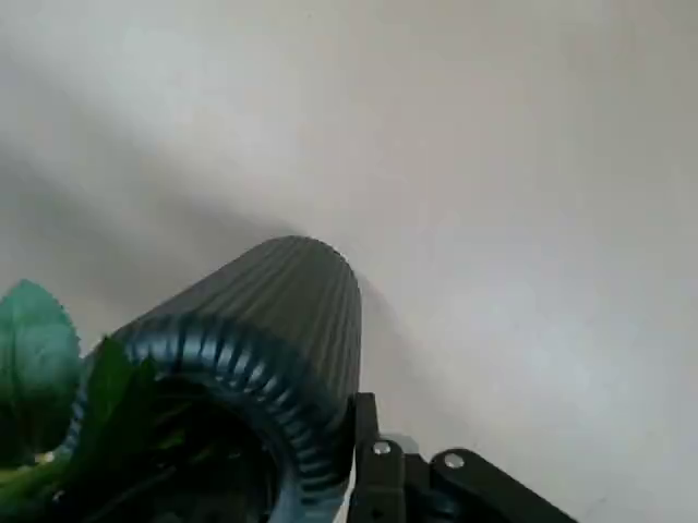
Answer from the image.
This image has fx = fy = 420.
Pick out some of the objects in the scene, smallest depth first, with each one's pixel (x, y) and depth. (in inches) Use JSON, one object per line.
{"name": "green leafy plant", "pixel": [40, 366], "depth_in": 3.8}
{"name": "green leafy plant", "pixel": [117, 423], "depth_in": 3.9}

